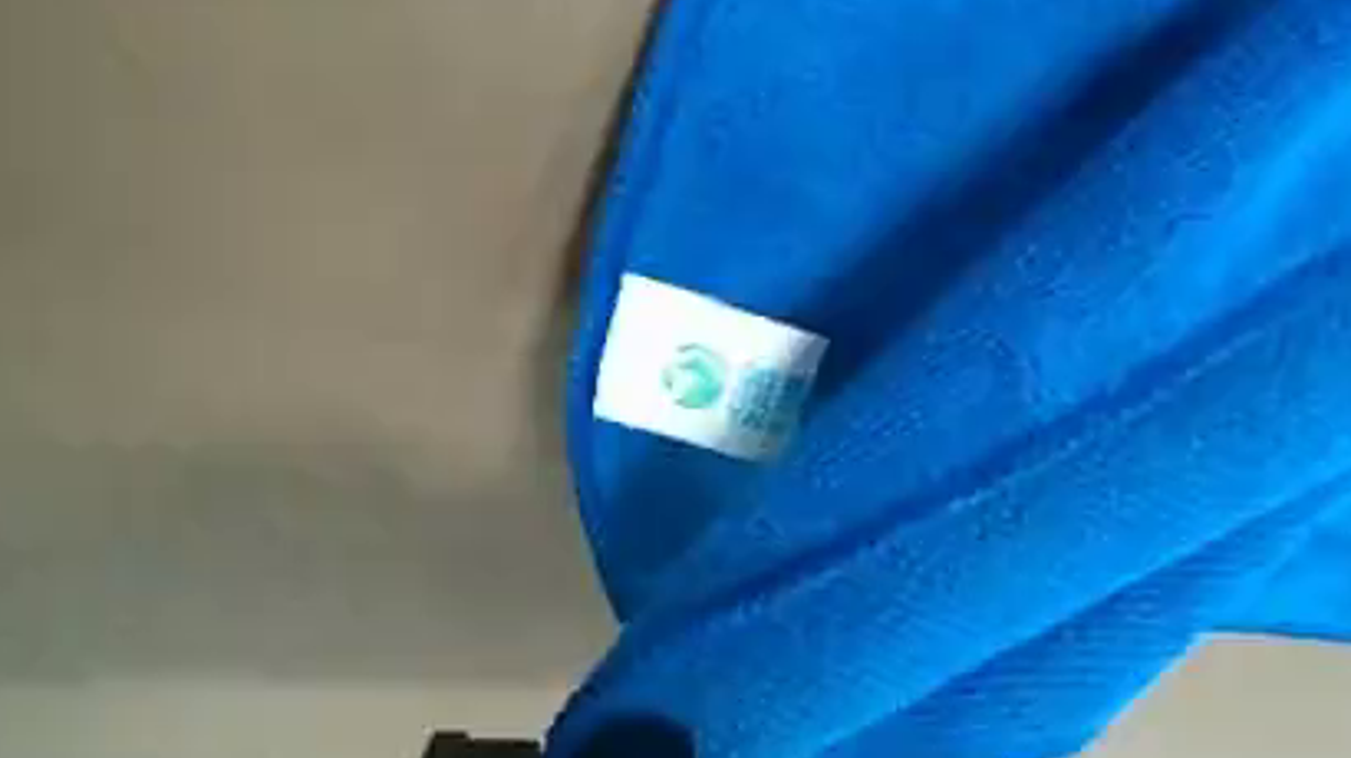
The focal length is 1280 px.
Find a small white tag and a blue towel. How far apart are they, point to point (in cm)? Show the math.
Small white tag: pixel (703, 374), depth ≈ 18.7 cm
Blue towel: pixel (1171, 51), depth ≈ 18.3 cm
Gap across the image ≈ 8.2 cm
Depth gap = 18.7 - 18.3 = 0.4 cm
Distance = √(gap across the image² + depth gap²) = √(8.2² + 0.4²) = 8.2 cm
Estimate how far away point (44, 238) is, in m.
0.16
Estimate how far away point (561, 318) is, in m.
0.18
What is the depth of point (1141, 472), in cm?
18.6
